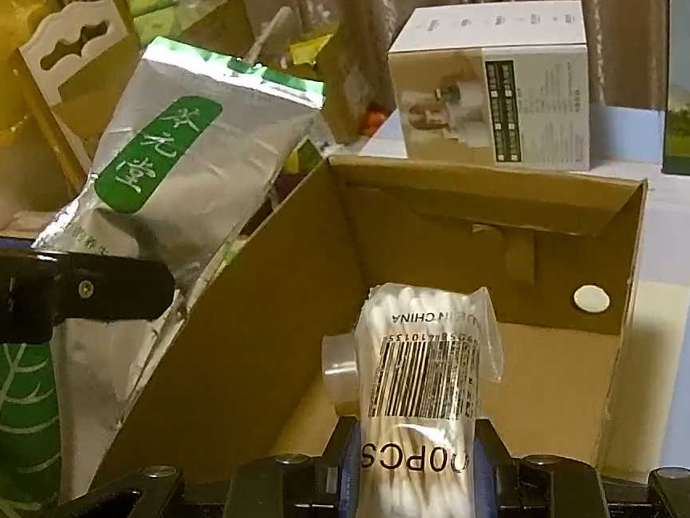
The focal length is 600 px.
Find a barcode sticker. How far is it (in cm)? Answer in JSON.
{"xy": [426, 377], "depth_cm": 13.4}
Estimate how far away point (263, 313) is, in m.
0.355
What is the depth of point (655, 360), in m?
0.380
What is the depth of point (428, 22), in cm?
55.4
